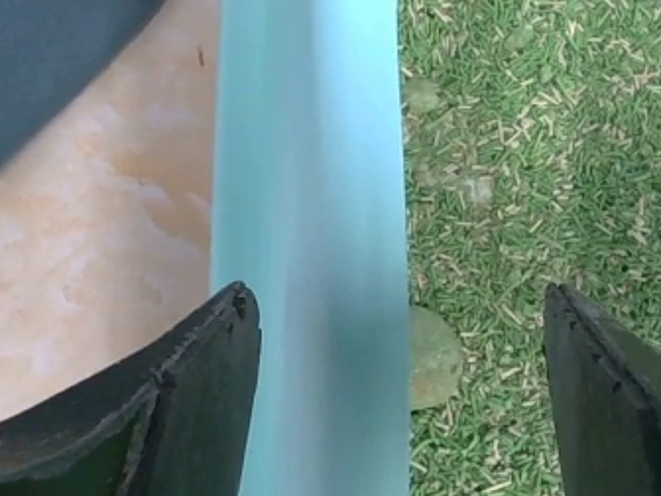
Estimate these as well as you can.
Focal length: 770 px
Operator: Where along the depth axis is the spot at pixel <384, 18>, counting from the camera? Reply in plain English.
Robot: Estimated at 153 mm.
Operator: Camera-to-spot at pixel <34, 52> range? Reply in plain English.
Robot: Close to 286 mm.
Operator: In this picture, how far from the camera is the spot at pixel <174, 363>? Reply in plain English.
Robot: It's roughly 106 mm from the lens.
